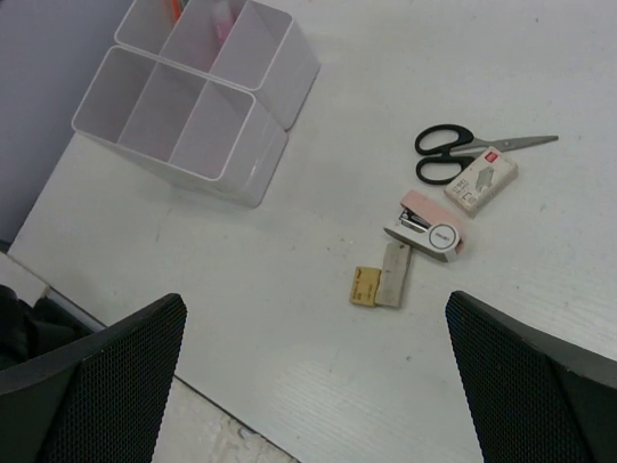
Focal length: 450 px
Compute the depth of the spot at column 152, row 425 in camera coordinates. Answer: Estimated at 12.0 centimetres.
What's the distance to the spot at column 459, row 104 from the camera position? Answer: It's roughly 41.3 centimetres from the lens.
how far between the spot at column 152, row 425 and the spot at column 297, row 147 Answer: Best guess: 38.7 centimetres.
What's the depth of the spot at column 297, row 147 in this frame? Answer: 47.9 centimetres or so.
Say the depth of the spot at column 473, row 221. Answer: About 36.8 centimetres.
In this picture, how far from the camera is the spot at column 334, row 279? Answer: The spot at column 334, row 279 sits about 40.6 centimetres away.
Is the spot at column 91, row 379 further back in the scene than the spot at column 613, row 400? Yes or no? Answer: Yes
